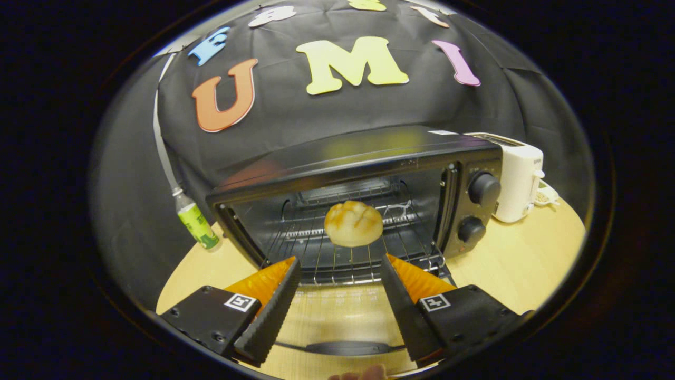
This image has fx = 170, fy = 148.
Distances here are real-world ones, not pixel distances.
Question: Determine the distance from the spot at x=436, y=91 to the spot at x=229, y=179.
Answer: 64.6 centimetres

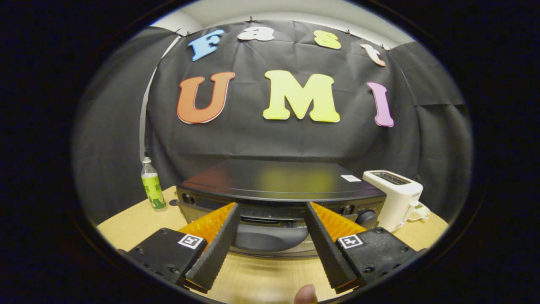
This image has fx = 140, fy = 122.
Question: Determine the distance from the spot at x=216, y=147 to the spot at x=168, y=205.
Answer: 33.2 centimetres

